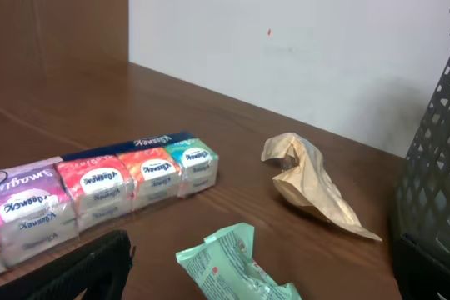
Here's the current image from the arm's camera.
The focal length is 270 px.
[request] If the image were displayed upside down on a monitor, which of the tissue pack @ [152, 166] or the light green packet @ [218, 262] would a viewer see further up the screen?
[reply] the light green packet
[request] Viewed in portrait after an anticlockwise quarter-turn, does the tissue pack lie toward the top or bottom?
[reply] bottom
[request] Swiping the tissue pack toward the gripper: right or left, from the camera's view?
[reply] right
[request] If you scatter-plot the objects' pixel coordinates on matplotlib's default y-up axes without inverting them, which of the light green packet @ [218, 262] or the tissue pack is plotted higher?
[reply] the light green packet
